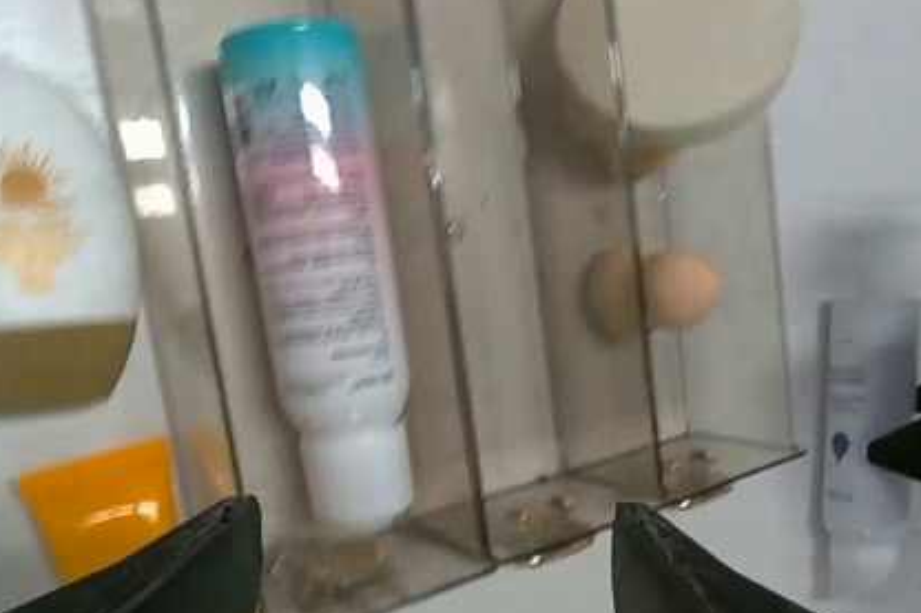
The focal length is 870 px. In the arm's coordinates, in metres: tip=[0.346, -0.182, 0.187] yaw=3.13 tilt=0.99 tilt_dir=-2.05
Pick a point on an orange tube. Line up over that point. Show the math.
Orange tube: pixel (98, 507)
Where the gripper would land: (174, 454)
Gap right in the picture ≈ -0.024 m
Gap up in the picture ≈ -0.016 m
Picture right, in the arm's axes = (cos(yaw), sin(yaw)) = (cos(3.13), sin(3.13)) = (-1.000, 0.012)
Picture up, in the arm's axes = (-sin(yaw), cos(yaw)) = (-0.012, -1.000)
Move = gap right × picture right + gap up × picture up = -0.024 × (-1.000, 0.012) + (-0.016) × (-0.012, -1.000) = (0.024, 0.016) m
New position = tip + move = (0.346, -0.182) + (0.024, 0.016) = (0.370, -0.166) m
Distance to move = √(0.024² + 0.016²) = 0.029 m
Lined up already (within 0.02 m)? 0.029 ≥ 0.02, so no
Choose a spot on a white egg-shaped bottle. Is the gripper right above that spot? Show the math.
White egg-shaped bottle: pixel (16, 215)
Where the gripper would land: (174, 454)
Gap right in the picture ≈ -0.048 m
Gap up in the picture ≈ 0.069 m
Picture right, in the arm's axes = (cos(yaw), sin(yaw)) = (cos(3.13), sin(3.13)) = (-1.000, 0.012)
Picture up, in the arm's axes = (-sin(yaw), cos(yaw)) = (-0.012, -1.000)
Move = gap right × picture right + gap up × picture up = -0.048 × (-1.000, 0.012) + 0.069 × (-0.012, -1.000) = (0.047, -0.070) m
New position = tip + move = (0.346, -0.182) + (0.047, -0.070) = (0.393, -0.252) m
Distance to move = √(0.047² + (-0.070)²) = 0.084 m
Lined up (within 0.02 m)? 0.084 ≥ 0.02, so no
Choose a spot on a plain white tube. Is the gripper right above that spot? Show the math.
Plain white tube: pixel (871, 364)
Where the gripper would land: (174, 454)
Gap right in the picture ≈ 0.342 m
Gap up in the picture ≈ 0.033 m
Picture right, in the arm's axes = (cos(yaw), sin(yaw)) = (cos(3.13), sin(3.13)) = (-1.000, 0.012)
Picture up, in the arm's axes = (-sin(yaw), cos(yaw)) = (-0.012, -1.000)
Move = gap right × picture right + gap up × picture up = 0.342 × (-1.000, 0.012) + 0.033 × (-0.012, -1.000) = (-0.342, -0.029) m
New position = tip + move = (0.346, -0.182) + (-0.342, -0.029) = (0.004, -0.211) m
Distance to move = √((-0.342)² + (-0.029)²) = 0.343 m
Lined up (within 0.02 m)? 0.343 ≥ 0.02, so no
